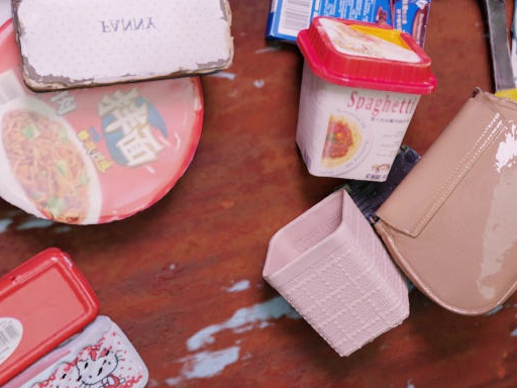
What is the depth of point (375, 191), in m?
0.886
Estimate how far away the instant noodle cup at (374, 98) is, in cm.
84.8
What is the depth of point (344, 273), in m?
0.800
